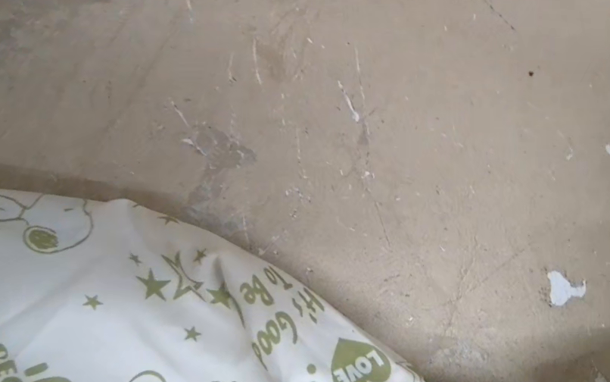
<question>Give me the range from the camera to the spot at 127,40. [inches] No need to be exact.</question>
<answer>The range from the camera to the spot at 127,40 is 11 inches.</answer>
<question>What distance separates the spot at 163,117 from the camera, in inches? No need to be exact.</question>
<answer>The spot at 163,117 is at a depth of 11 inches.</answer>
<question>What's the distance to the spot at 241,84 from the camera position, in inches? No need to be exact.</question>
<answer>The distance from the camera to the spot at 241,84 comes out to 12 inches.</answer>
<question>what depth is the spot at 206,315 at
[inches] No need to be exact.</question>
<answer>The estimated depth of the spot at 206,315 from the camera is 9 inches.</answer>
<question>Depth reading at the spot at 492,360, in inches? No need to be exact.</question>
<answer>Measured from the camera, the spot at 492,360 is 11 inches away.</answer>
